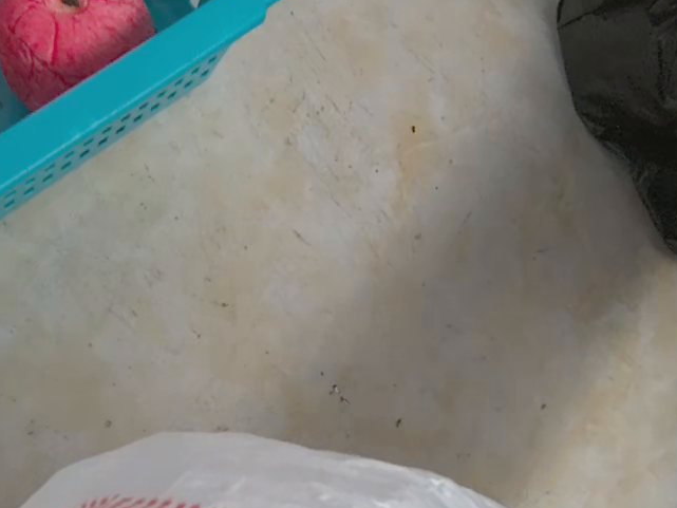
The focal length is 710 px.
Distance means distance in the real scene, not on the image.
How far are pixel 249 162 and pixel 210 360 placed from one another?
10.3cm

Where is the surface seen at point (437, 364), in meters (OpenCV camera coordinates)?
(0.050, 0.057, 0.378)

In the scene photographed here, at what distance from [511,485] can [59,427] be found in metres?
0.229

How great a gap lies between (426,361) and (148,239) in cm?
15.4

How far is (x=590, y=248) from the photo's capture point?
0.437 m

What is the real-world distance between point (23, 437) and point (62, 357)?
39 millimetres

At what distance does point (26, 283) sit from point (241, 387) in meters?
0.111

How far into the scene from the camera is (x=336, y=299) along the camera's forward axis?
1.217ft

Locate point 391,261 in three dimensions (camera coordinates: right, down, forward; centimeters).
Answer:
(2.6, 0.7, 39.0)

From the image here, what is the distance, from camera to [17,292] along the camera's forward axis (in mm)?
315

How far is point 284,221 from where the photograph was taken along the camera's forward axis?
14.79 inches

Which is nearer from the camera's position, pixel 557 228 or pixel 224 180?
pixel 224 180

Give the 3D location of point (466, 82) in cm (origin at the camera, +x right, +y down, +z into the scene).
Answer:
(6.9, -8.6, 44.7)

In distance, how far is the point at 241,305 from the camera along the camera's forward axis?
35.1 centimetres

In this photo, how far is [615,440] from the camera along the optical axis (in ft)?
1.309

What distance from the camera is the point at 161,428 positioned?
0.316 metres

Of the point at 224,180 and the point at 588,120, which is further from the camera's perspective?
the point at 588,120

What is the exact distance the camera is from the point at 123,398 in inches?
12.40

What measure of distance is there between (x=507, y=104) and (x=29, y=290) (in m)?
0.289

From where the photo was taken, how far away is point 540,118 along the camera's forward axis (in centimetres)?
45.6
